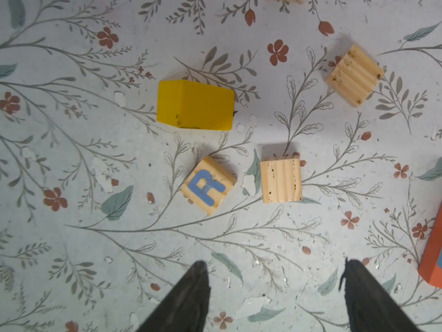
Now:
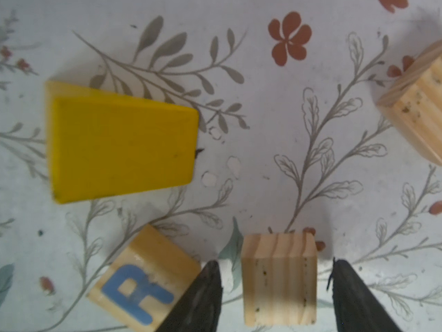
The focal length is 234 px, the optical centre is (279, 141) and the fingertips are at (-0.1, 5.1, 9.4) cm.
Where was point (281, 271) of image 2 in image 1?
[281, 168]
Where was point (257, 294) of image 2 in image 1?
[269, 183]
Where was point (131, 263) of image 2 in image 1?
[203, 169]
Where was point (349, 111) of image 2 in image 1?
[311, 86]
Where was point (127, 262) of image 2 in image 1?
[201, 168]
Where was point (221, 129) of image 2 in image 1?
[246, 100]
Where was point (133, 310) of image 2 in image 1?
[204, 197]
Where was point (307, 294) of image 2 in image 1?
[295, 179]
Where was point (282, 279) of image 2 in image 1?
[282, 173]
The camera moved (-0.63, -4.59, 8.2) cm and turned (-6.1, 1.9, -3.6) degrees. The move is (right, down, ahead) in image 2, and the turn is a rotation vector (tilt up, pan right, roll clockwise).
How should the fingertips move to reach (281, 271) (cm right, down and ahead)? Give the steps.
Match in image 1: (281, 168)
Lens distortion: small
Corrected for the turn = (281, 168) rotated by (6.1, -1.9, 3.6) degrees = (272, 143)
Shift in y = 143 - 271 = -128 px
Pixels from centre = 143 - 141 = 2 px
Depth = (focal length * move down - pixels from centre * move ahead) / shift = (234 * (-4.59) - 2 * 8.2) / (-128) = (-1074.06 - 16.4) / (-128) = -1090.46 / (-128) = 8.5 cm
Right of the camera: about 0.1 cm
Down from the camera: about 4.5 cm
Offset = (right, down, depth) - fingertips = (0.1, 4.5, 8.5) - (-0.1, 5.1, 9.4) = (0.2, -0.6, -0.9) cm
Between the fingers? yes
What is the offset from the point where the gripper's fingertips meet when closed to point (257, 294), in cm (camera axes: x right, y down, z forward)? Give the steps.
Match in image 1: (269, 183)
Lens distortion: small
Corrected for the turn = (269, 183) rotated by (6.1, -1.9, 3.6) degrees = (260, 157)
Shift in y = 157 - 294 = -137 px
Pixels from centre = 157 - 141 = 16 px
Depth = (focal length * move down - pixels from centre * move ahead) / shift = (234 * (-4.59) - 16 * 8.2) / (-137) = (-1074.06 - 131.2) / (-137) = -1205.26 / (-137) = 8.8 cm
Right of the camera: about -0.8 cm
Down from the camera: about 5.4 cm
Offset = (right, down, depth) - fingertips = (-0.8, 5.4, 8.8) - (-0.1, 5.1, 9.4) = (-0.7, 0.3, -0.6) cm
Between the fingers? yes
